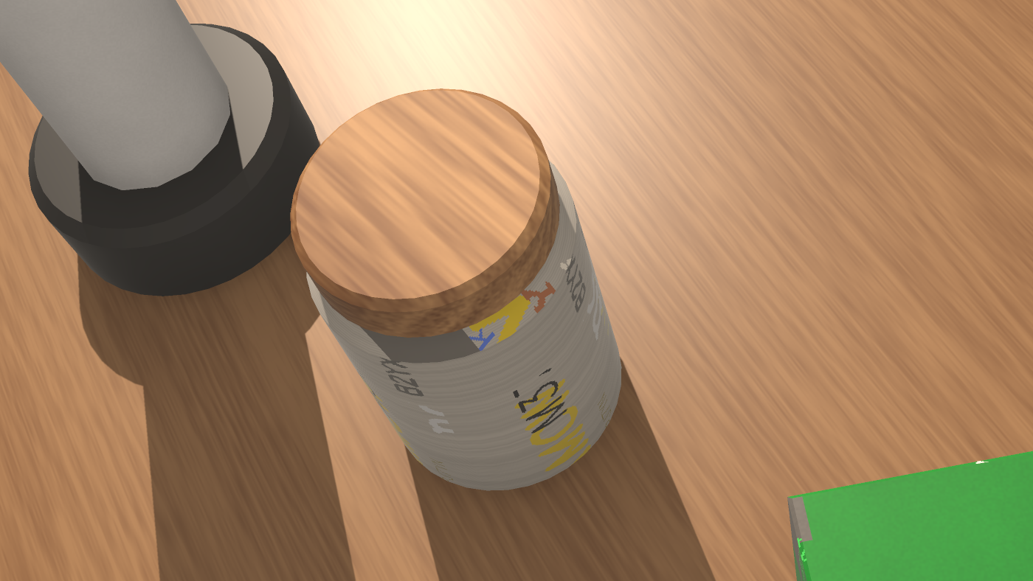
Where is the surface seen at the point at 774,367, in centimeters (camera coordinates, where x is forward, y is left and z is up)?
(37.9, -6.8, -2.0)

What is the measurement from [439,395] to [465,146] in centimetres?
5.7

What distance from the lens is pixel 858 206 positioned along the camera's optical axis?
39.9cm

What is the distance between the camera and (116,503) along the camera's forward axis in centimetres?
39.9

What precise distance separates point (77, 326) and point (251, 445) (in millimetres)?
75

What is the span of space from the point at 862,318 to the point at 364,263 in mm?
148

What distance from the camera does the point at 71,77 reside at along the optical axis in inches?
14.44

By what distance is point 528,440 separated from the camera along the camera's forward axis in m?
0.349

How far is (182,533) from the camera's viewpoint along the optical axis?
1.279 feet

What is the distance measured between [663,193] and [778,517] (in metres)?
0.105

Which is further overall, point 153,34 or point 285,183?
point 285,183

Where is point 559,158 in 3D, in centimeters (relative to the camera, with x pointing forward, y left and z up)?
(42.8, -1.3, 4.0)

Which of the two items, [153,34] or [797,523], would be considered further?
[153,34]

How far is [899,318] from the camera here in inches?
14.91

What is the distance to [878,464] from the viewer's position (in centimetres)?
35.9

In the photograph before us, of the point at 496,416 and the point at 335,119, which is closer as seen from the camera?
the point at 496,416

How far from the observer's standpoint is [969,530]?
0.860 ft

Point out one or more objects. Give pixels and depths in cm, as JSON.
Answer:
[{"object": "jar", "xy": [460, 286], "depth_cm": 29.5}]
